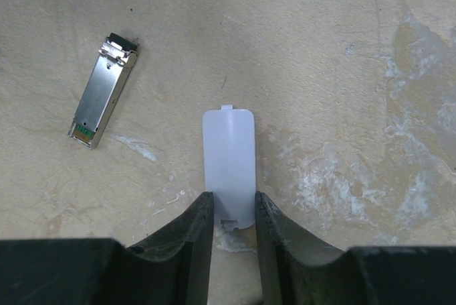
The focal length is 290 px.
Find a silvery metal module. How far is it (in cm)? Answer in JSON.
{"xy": [118, 50], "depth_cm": 13.6}
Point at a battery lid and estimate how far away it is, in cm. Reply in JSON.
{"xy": [228, 123], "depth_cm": 14.5}
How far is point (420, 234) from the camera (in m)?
0.156
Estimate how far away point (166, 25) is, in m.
0.144
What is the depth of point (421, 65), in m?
0.142
